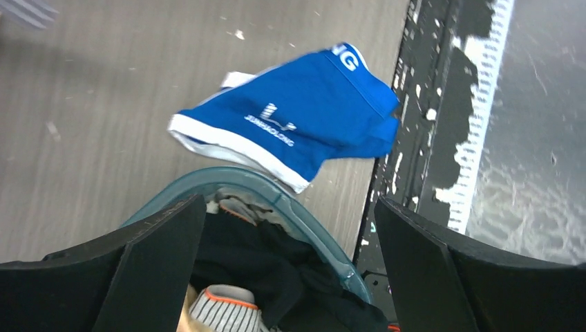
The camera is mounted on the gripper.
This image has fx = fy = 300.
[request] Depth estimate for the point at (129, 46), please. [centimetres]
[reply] 34.5 centimetres
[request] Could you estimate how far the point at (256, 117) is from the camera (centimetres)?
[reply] 32.4 centimetres
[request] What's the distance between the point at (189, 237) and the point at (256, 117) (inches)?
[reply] 8.4 inches
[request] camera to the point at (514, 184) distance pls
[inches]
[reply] 14.7 inches
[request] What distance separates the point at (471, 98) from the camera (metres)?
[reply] 0.369 metres
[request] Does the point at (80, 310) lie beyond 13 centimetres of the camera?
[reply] No
